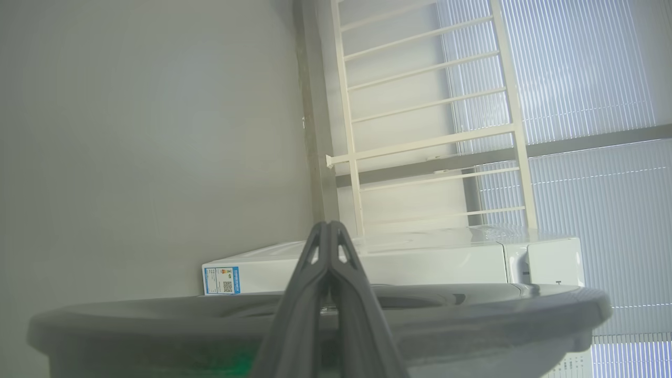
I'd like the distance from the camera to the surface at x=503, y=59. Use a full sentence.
The distance from the camera to the surface at x=503, y=59 comes out to 45.8 inches.
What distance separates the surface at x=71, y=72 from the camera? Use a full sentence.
In camera coordinates, the surface at x=71, y=72 has a depth of 16.9 inches.
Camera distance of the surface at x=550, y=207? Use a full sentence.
The photo places the surface at x=550, y=207 at a depth of 48.8 inches.
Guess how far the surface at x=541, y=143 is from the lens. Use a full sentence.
The surface at x=541, y=143 lies at roughly 49.0 inches from the camera.
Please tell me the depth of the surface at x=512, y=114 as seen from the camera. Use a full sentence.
The surface at x=512, y=114 is at a depth of 45.3 inches.
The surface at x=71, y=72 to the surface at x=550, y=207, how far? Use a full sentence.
The direct distance between the surface at x=71, y=72 and the surface at x=550, y=207 works out to 69.9 inches.
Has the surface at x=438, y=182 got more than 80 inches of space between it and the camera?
No
